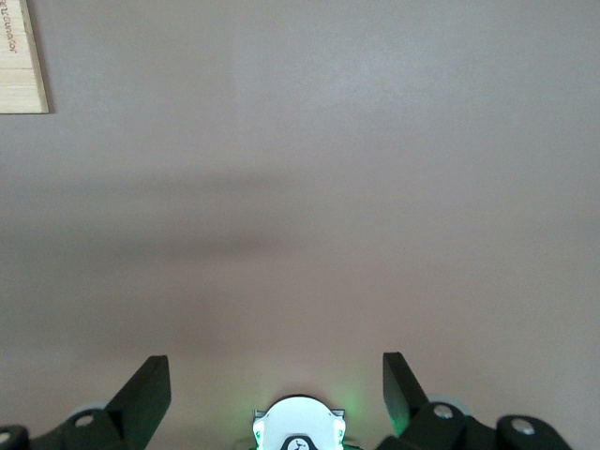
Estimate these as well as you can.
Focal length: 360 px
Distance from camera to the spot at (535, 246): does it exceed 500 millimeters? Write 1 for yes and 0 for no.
1

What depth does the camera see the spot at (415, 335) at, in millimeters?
The spot at (415, 335) sits about 691 millimeters away.

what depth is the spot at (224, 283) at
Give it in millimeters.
Looks like 662 millimeters.

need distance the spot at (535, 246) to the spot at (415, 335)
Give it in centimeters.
Best guess: 26.8 centimeters.

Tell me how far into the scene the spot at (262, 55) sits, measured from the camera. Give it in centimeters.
It's roughly 55.2 centimeters from the lens.

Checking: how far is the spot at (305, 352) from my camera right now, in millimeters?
Somewhere near 704 millimeters.

